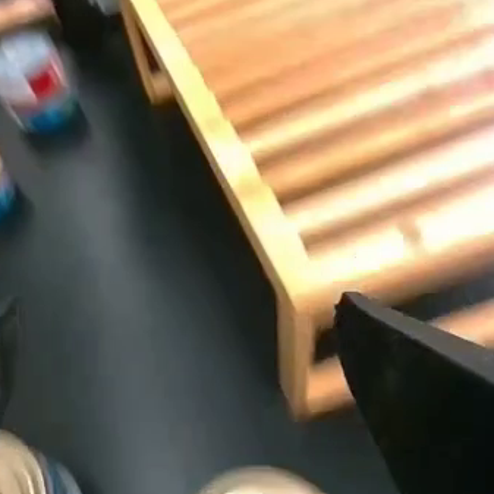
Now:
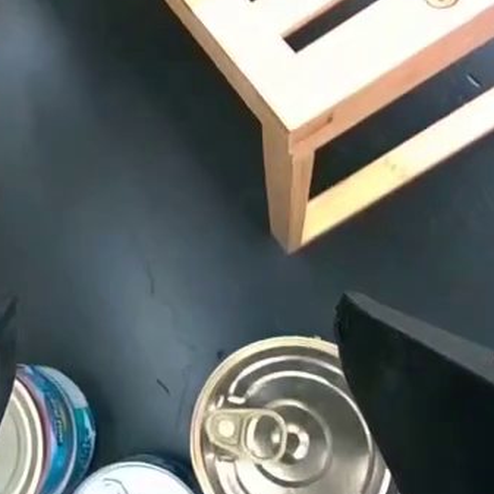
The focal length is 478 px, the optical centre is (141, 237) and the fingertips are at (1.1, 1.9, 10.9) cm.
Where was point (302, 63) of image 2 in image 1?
[313, 269]
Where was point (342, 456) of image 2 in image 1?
out of view
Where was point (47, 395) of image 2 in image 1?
[53, 481]
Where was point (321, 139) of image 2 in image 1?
[319, 318]
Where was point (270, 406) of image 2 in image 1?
out of view
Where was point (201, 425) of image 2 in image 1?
out of view
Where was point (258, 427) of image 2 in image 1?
out of view
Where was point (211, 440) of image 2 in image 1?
out of view
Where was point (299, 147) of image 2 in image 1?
[302, 320]
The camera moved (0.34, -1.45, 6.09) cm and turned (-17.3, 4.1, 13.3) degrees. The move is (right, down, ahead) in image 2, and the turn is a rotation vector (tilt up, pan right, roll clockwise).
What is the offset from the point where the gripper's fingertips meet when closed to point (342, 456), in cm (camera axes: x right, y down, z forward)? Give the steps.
Same point in image 1: out of view, so can't triangulate
Estimated depth ~ 18.0 cm
Right of the camera = (x - centre x) * depth / focal length = (342 - 141) * 18.0 / 478 = 7.6 cm
Down from the camera = (y - centre y) * depth / focal length = (456 - 237) * 18.0 / 478 = 8.2 cm
From the fingertips = (right, down, depth) - fingertips = (7.6, 8.2, 18.0) - (1.1, 1.9, 10.9) = (6.5, 6.3, 7.1) cm
Would closing now pinch that exact spot? no
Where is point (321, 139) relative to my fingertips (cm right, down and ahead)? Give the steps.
Same point in image 1: (319, 318)
Lens distortion: small
Corrected for the turn = (319, 318) rotated by (17.3, -4.1, -13.3) degrees = (279, 135)
Disparity in x = 279 - 321 = -42 px
Pixels from centre = 279 - 141 = 138 px
Depth = (focal length * move right - pixels from centre * move ahead) / disparity = (478 * 0.34 - 138 * 6.09) / (-42) = (162.52 - 840.42) / (-42) = -677.9 / (-42) = 16.1 cm
Right of the camera = (x - centre x) * depth / focal length = (321 - 141) * 16.1 / 478 = 6.1 cm
Down from the camera = (y - centre y) * depth / focal length = (139 - 237) * 16.1 / 478 = -3.3 cm
From the fingertips = (right, down, depth) - fingertips = (6.1, -3.3, 16.1) - (1.1, 1.9, 10.9) = (5.0, -5.2, 5.2) cm
Would closing now pinch that exact spot? no
